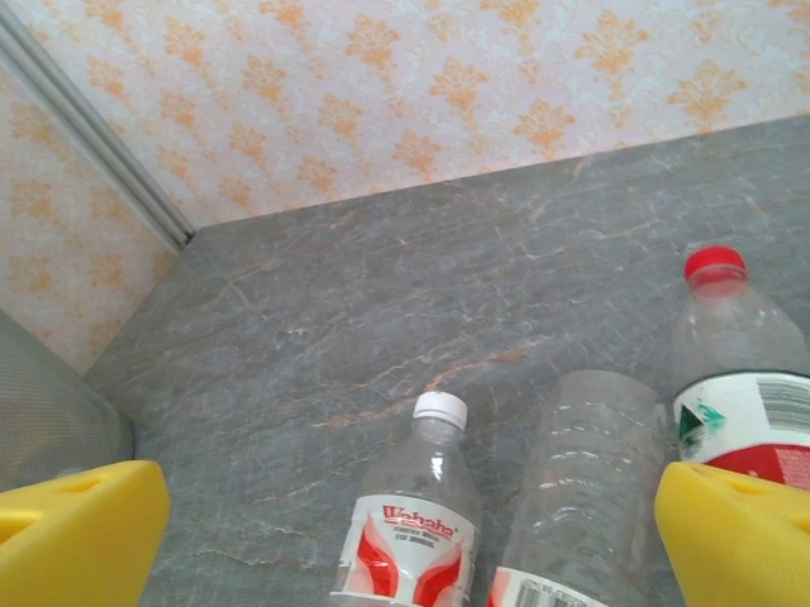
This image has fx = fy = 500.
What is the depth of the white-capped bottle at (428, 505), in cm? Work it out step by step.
Actual span ≈ 6.5 cm
Edges: (358, 492), (480, 515)
Span in the image = sqrt((480 - 358)^2 + (515 - 492)^2) = 124 px
Depth = focal length * actual span / span in the image = 500 * 6.5 / 124 = 26.2 cm
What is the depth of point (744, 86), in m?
0.420
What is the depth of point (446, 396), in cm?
29.9
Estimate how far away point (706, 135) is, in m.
0.446
